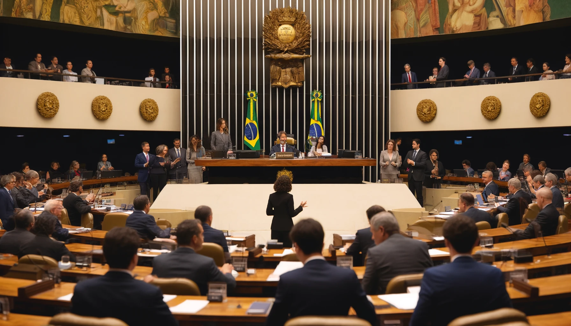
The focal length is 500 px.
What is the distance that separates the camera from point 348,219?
838 centimetres

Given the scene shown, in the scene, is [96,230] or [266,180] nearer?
[96,230]

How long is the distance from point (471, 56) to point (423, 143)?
3.15m

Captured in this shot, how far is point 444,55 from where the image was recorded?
54.3 feet

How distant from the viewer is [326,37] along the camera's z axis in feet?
46.1

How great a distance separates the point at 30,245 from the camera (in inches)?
169

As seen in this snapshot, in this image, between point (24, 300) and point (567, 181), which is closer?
point (24, 300)

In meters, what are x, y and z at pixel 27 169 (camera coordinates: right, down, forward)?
(-5.09, 0.12, 9.96)

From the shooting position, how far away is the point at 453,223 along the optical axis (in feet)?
8.83

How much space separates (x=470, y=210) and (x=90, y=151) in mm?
13107

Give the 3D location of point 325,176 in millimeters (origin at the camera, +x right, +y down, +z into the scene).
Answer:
(753, 259, 9414)

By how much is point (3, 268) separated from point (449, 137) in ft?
47.3

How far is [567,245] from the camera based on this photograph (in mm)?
4867

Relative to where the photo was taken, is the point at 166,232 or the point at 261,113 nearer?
the point at 166,232

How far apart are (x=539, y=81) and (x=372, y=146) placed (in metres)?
4.45

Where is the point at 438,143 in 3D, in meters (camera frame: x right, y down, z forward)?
(4.99, -0.63, 16.42)

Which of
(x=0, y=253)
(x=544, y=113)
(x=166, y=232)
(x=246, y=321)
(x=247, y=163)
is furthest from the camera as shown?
(x=544, y=113)

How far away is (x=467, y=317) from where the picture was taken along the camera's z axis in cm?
209

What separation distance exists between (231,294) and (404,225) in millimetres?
4438

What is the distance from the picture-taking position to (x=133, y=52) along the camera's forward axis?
54.0 ft

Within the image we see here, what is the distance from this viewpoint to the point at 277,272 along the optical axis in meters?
3.81

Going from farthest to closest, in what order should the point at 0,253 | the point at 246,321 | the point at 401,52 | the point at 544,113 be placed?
the point at 401,52 > the point at 544,113 > the point at 0,253 > the point at 246,321

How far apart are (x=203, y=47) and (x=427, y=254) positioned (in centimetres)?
1163
